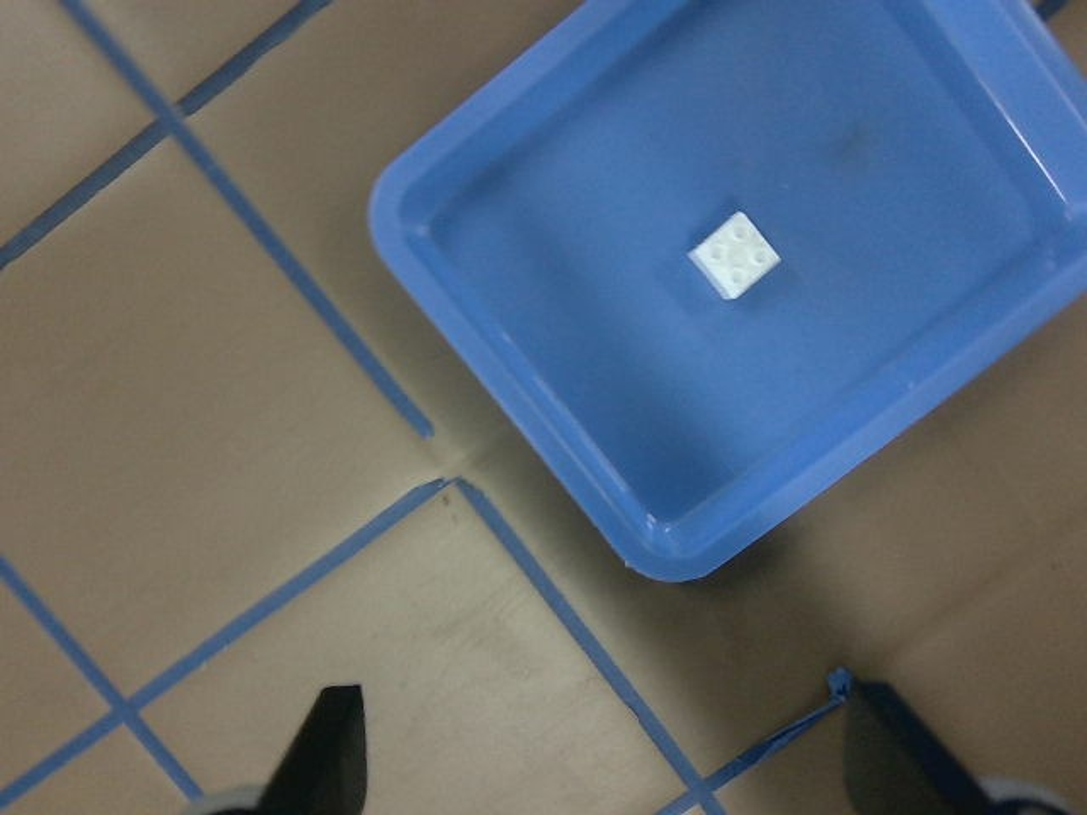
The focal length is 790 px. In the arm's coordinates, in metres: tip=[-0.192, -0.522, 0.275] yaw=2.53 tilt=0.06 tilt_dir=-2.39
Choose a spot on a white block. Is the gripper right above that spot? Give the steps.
White block: pixel (734, 255)
Where the gripper would land: (570, 493)
Offset right in the picture ≈ 0.088 m
Offset up in the picture ≈ 0.123 m
Picture right, in the arm's axes = (cos(yaw), sin(yaw)) = (cos(2.53), sin(2.53)) = (-0.819, 0.574)
Picture up, in the arm's axes = (-sin(yaw), cos(yaw)) = (-0.574, -0.819)
Move = offset right * picture right + offset up * picture up = 0.088 * (-0.819, 0.574) + 0.123 * (-0.574, -0.819) = (-0.143, -0.050) m
New position = tip + move = (-0.192, -0.522) + (-0.143, -0.050) = (-0.335, -0.572) m
Distance to move = sqrt((-0.143)^2 + (-0.050)^2) = 0.151 m
Lined up (within 0.02 m)? 0.151 >= 0.02, so no
